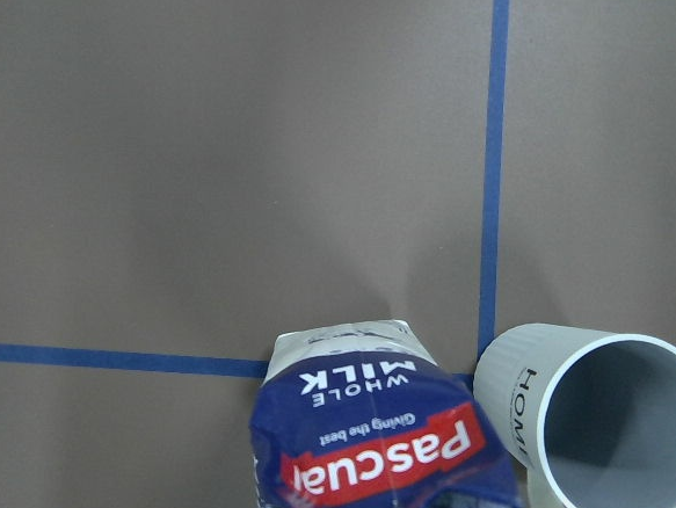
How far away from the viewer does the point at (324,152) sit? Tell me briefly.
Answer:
Maybe 12.7 in.
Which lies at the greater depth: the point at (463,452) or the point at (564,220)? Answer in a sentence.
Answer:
The point at (564,220) sits farther back.
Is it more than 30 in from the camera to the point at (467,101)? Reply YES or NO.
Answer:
NO.
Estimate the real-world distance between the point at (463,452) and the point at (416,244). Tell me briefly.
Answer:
Roughly 7.6 in in a straight line.
